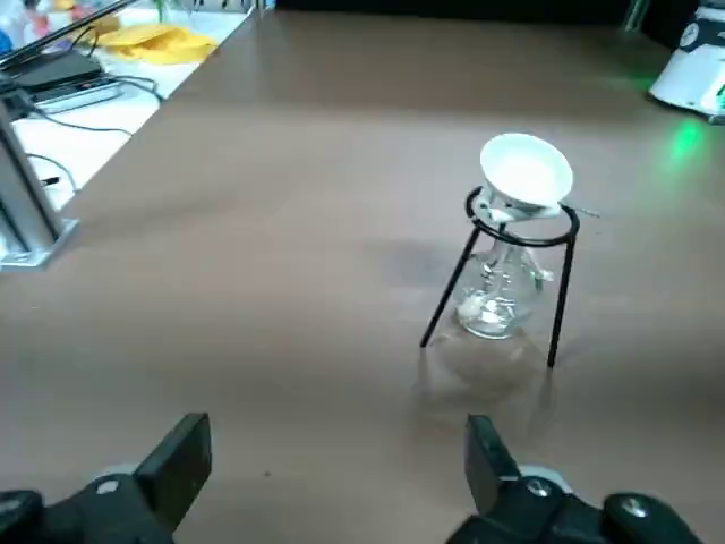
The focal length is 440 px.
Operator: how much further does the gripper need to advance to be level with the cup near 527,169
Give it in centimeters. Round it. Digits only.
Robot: 17
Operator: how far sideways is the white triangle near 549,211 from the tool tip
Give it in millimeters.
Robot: right by 131
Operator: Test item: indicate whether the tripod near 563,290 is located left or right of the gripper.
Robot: right
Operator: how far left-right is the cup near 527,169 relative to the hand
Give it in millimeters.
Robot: right by 119
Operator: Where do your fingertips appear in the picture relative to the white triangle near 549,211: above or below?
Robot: Below
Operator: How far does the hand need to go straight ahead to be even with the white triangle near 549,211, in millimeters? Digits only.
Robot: 154
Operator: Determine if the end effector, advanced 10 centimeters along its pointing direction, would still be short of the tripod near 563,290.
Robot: Yes
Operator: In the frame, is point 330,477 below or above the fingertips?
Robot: Below
